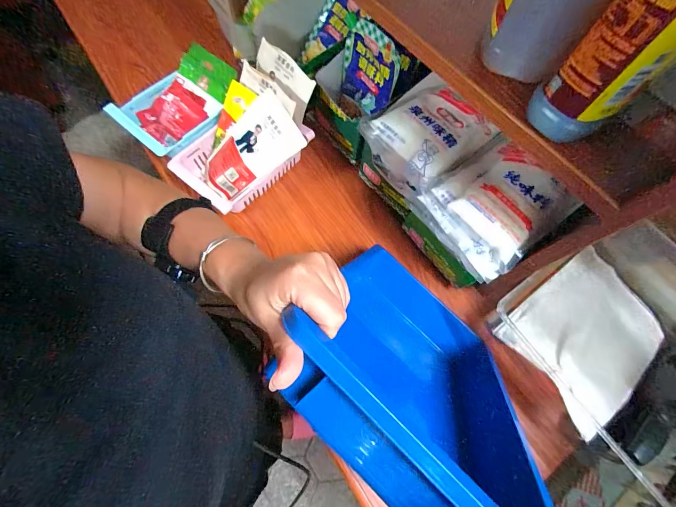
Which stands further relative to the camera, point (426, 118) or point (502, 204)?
point (426, 118)

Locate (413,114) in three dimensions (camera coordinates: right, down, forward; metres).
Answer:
(0.121, -0.222, 0.495)

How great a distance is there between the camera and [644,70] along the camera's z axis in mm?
244

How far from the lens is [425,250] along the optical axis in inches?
22.25

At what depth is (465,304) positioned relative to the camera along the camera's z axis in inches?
22.29

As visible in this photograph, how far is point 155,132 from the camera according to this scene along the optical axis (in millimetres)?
627

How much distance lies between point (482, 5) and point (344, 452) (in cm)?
56.5

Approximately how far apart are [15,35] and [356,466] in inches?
63.27

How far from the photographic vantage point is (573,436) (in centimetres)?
48.5

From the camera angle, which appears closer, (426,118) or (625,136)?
(625,136)

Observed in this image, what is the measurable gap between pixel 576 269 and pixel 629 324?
0.360 ft

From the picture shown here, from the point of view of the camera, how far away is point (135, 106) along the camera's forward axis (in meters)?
0.625

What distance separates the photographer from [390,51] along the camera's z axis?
48.3cm

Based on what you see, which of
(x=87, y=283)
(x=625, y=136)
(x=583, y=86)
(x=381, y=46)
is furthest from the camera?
(x=87, y=283)

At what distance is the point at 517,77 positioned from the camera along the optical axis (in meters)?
0.355

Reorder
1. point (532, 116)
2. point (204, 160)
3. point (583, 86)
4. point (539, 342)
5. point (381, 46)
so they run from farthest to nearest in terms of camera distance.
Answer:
point (204, 160), point (381, 46), point (539, 342), point (532, 116), point (583, 86)

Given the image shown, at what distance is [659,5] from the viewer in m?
0.212

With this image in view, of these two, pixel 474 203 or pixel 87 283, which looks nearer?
pixel 474 203

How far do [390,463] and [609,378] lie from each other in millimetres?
414

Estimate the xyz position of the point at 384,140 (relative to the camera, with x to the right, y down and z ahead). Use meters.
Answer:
(0.075, -0.181, 0.495)

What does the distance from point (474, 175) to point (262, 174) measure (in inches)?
13.81

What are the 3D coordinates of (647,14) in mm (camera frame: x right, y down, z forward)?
(219, -169, 219)

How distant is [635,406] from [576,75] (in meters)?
0.458
